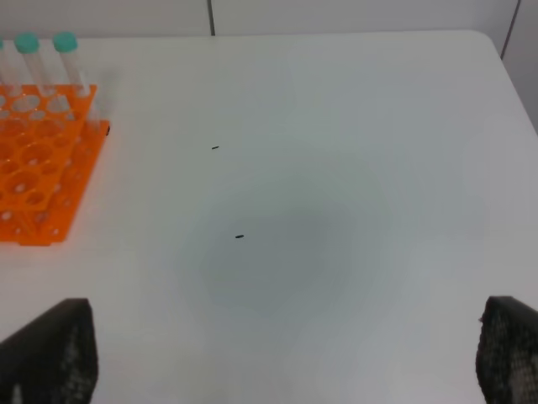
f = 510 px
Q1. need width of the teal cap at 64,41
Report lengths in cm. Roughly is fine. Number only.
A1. 2

